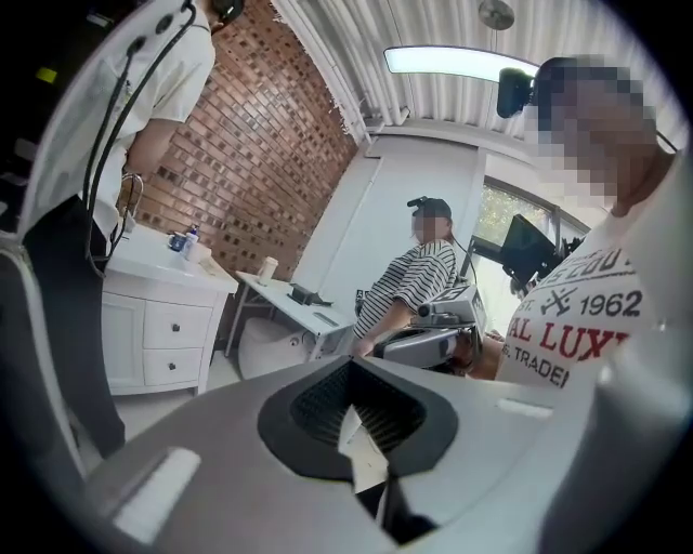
Q: Tell me how far into the scene point (474,258) sits, measured from the camera. No need to be exact.
A: 148 cm
Q: For point (491,214) and point (265,331), how much farther from the camera is the first? No need to be exact.
A: 31 cm
Q: So how much further back is point (420,183) than point (206,259), then? No need to be exact.
A: 78 cm
Q: Give me the range from the camera to point (480,149). No need to be exact.
A: 142 cm
Q: How far is point (420,183) located from point (206,259)? No need to be exact.
A: 208 cm
Q: distance camera point (348,236)
No need to be exact.
A: 173 cm
